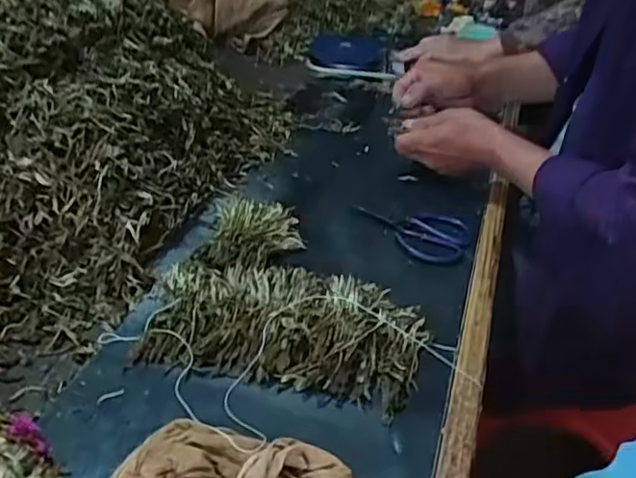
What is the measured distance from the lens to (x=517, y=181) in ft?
2.730

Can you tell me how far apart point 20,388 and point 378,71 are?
835 millimetres

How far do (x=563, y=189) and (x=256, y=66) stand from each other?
0.708 m

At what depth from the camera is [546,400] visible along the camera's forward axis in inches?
30.29

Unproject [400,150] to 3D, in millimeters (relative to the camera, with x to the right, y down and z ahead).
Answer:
(113, -120, 826)

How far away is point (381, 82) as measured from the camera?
109.3cm

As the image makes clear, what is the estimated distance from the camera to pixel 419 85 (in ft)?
2.767

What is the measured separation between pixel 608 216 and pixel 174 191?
46.0cm

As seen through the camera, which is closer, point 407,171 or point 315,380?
point 315,380

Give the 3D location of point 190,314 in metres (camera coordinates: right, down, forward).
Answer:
(-0.120, 0.071, 0.569)

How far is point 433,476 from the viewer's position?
46.5 centimetres

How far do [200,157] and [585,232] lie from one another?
458 millimetres

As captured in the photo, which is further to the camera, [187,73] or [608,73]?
[187,73]

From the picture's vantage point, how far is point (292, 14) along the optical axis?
126.9 cm

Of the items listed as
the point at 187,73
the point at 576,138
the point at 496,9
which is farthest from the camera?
the point at 496,9

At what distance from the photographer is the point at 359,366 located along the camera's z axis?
0.531 m

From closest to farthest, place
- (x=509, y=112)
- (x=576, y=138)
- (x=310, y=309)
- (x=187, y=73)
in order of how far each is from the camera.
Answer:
(x=310, y=309), (x=576, y=138), (x=187, y=73), (x=509, y=112)

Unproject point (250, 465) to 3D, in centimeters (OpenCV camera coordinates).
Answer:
(-5.0, 16.7, 44.5)

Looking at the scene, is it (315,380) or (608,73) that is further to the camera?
(608,73)

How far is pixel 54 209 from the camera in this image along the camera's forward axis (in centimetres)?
61.1

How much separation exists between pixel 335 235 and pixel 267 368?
19.6cm

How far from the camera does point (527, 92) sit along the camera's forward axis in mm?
924

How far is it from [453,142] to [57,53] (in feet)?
1.610
